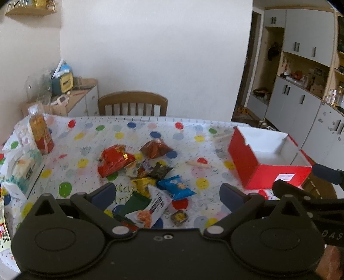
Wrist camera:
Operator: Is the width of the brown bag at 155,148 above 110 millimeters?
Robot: No.
